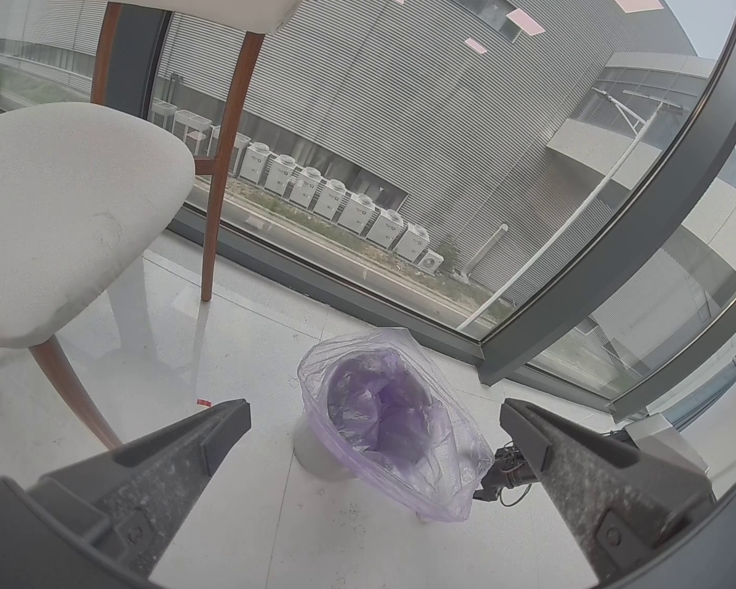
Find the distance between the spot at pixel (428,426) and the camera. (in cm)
43.7 cm
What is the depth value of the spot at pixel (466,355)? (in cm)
98.0 cm
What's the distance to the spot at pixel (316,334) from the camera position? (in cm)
76.4 cm
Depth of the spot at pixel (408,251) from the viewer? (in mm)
785 mm
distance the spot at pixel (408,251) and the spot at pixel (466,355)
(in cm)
48.1 cm
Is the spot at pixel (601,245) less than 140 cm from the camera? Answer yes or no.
yes
